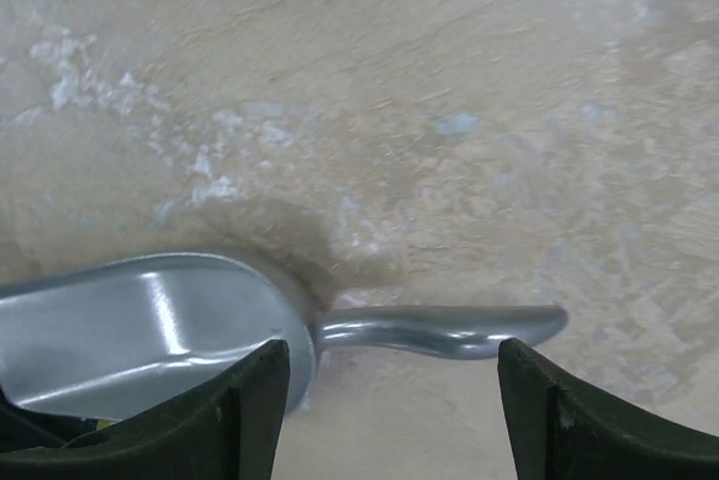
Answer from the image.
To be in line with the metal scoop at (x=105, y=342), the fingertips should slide 4.6 inches to the left.
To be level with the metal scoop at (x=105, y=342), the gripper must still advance 1.0 inches.
